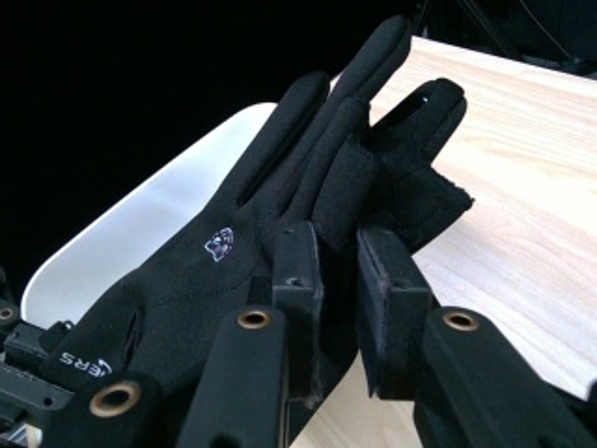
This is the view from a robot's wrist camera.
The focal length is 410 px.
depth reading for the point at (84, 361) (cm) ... 15.9
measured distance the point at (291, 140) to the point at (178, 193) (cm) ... 25.7
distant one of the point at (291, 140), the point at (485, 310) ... point at (485, 310)
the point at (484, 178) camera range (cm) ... 35.8
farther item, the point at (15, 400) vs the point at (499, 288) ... point at (499, 288)
